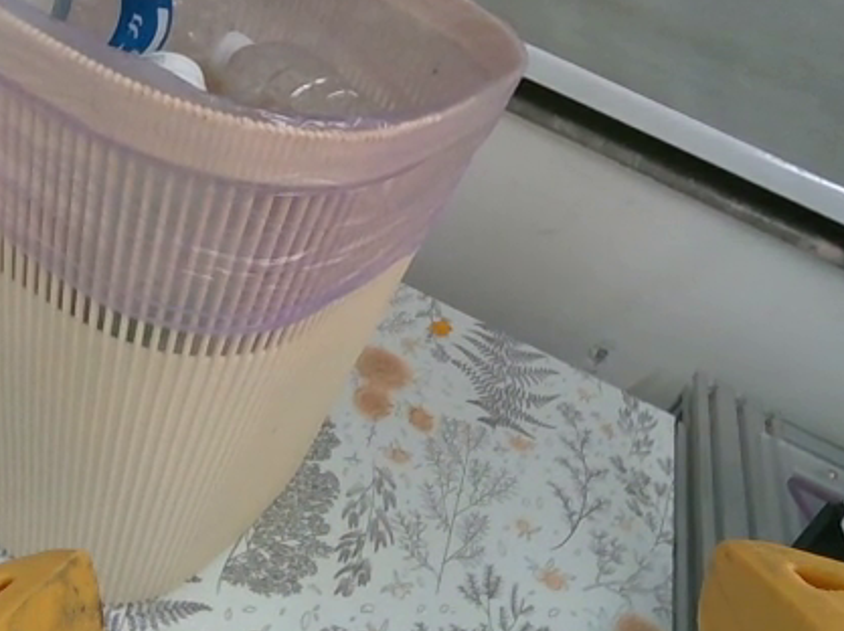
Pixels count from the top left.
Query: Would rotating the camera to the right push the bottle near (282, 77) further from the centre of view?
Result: Yes
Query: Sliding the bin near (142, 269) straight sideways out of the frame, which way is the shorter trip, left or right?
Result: Left
